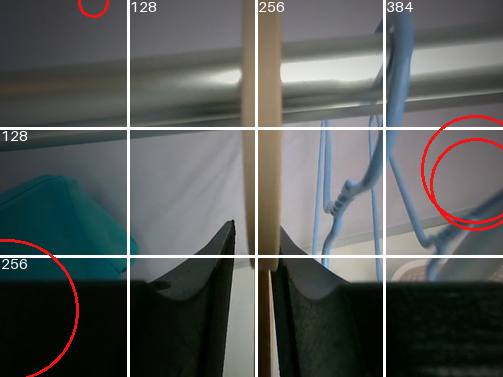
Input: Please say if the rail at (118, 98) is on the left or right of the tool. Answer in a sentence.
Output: Relative to my fingers, the rail at (118, 98) is on my left.
